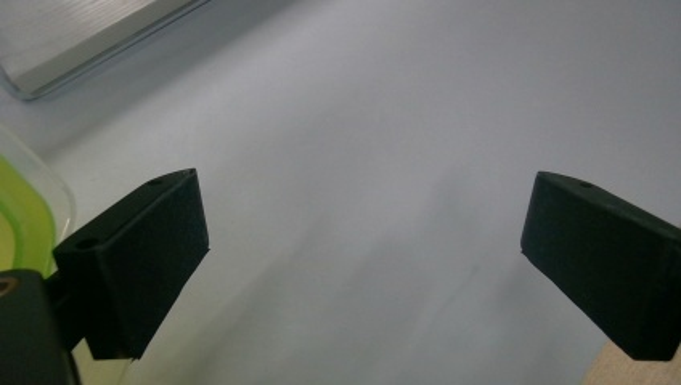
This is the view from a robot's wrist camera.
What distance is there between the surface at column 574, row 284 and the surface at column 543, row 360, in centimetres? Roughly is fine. approx. 5 centimetres
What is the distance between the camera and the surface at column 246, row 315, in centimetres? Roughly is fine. approx. 12 centimetres
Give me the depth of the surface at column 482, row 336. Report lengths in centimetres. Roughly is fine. approx. 12 centimetres
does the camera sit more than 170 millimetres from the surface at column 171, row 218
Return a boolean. false
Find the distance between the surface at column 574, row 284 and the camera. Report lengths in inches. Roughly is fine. approx. 3 inches
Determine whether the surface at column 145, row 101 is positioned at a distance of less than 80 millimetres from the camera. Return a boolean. false
